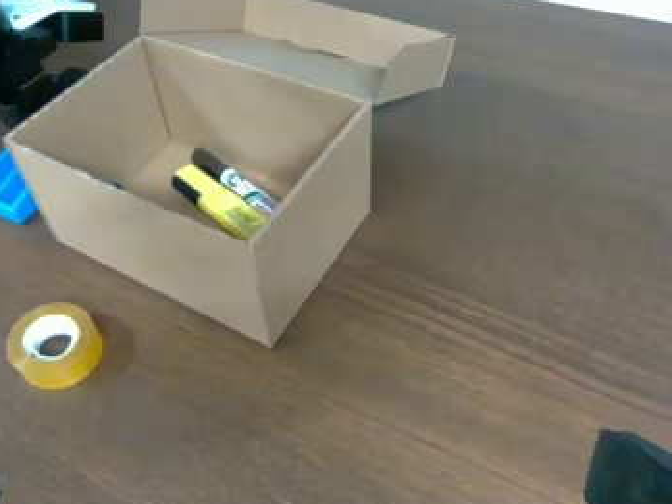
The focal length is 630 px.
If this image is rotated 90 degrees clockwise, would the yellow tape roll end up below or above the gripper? above
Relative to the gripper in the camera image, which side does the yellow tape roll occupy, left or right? left
